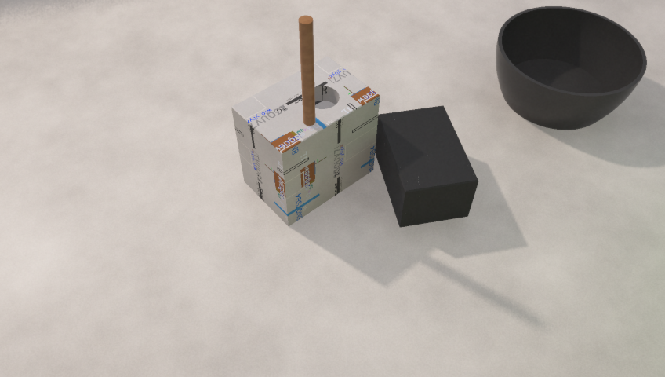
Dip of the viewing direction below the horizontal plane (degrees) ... 51°
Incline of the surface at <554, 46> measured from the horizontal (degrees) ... 69°
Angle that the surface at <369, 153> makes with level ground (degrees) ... 90°
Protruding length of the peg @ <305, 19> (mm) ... 70 millimetres
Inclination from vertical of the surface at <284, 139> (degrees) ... 90°
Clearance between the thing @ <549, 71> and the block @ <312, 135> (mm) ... 114 millimetres
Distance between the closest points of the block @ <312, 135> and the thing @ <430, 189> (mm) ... 5 millimetres
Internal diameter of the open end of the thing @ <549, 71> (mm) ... 101 millimetres
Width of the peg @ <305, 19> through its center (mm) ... 7 millimetres
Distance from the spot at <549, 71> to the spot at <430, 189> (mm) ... 194 millimetres
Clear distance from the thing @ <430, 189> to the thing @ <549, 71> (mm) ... 60 millimetres
